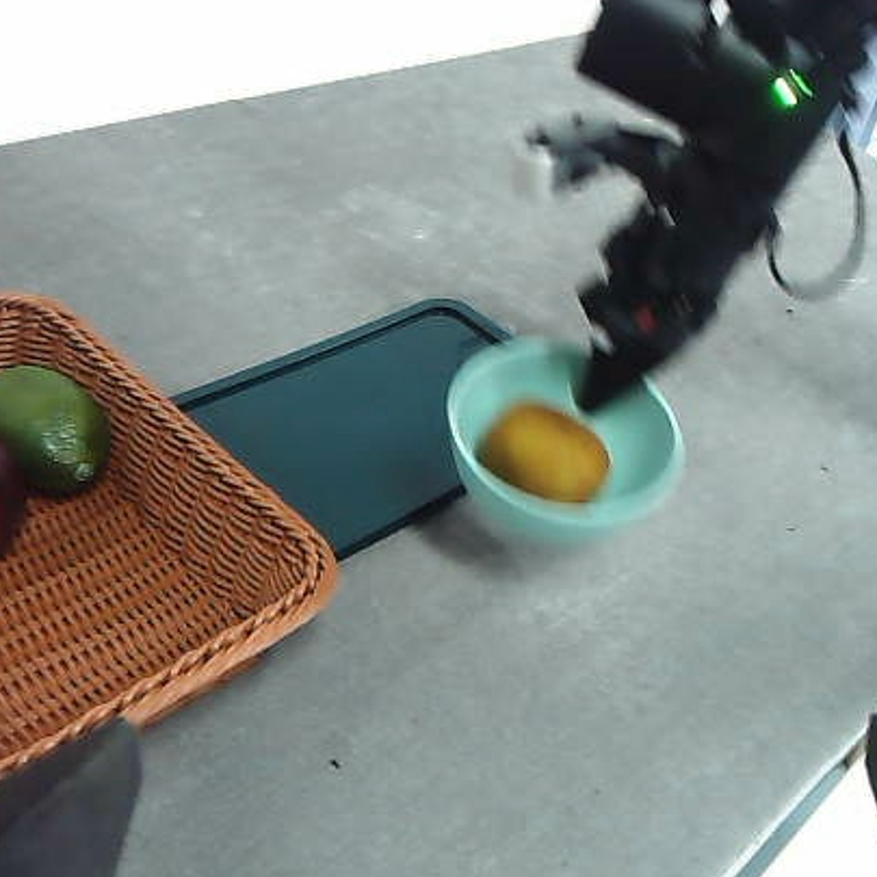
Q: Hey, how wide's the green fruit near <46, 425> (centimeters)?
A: 4.8 cm
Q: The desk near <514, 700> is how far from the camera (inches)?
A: 19.3 in
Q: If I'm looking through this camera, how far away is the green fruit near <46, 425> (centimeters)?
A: 49.4 cm
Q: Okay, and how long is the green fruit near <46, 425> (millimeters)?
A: 75 mm
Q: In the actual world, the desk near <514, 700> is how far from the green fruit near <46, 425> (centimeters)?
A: 27.1 cm
